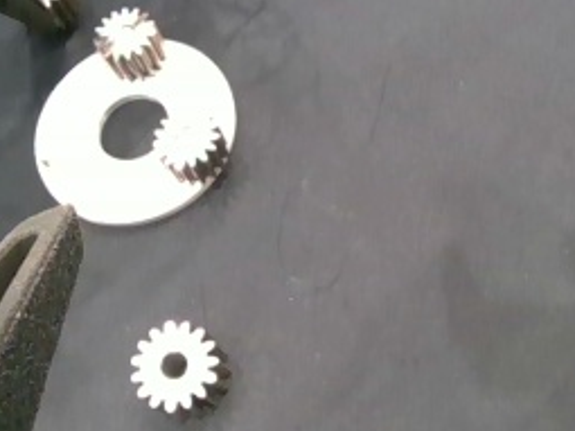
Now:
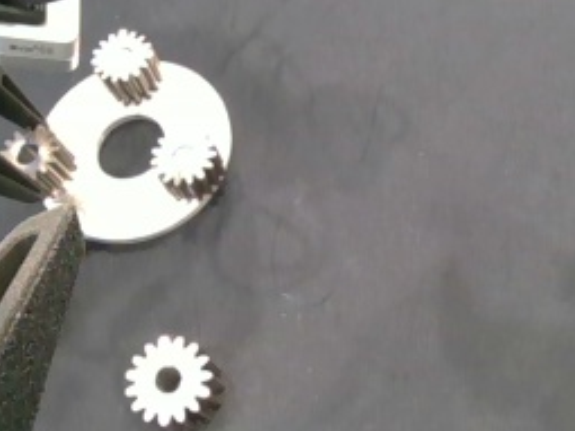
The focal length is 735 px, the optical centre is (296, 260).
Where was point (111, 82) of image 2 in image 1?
[113, 60]
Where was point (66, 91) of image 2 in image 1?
[68, 70]
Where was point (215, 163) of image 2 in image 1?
[218, 145]
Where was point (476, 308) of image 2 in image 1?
[487, 291]
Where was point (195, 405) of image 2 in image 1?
[201, 391]
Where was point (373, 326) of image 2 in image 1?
[381, 309]
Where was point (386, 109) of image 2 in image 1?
[395, 87]
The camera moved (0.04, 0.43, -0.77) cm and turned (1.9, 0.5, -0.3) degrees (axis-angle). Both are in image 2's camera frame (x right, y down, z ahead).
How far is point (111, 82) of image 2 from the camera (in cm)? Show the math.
In image 1: (113, 60)
Lens distortion: small
Without the rotation = (113, 60) rotated by (-1.9, -0.5, 0.3) degrees = (109, 85)
Parallax in y = 85 - 82 = 3 px, too small to triangulate
Depth ≈ 49.5 cm
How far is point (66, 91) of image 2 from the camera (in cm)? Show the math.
In image 1: (68, 70)
Lens distortion: small
Without the rotation = (68, 70) rotated by (-1.9, -0.5, 0.3) degrees = (64, 94)
Parallax in y = 94 - 91 = 3 px, too small to triangulate
Depth ≈ 53.0 cm
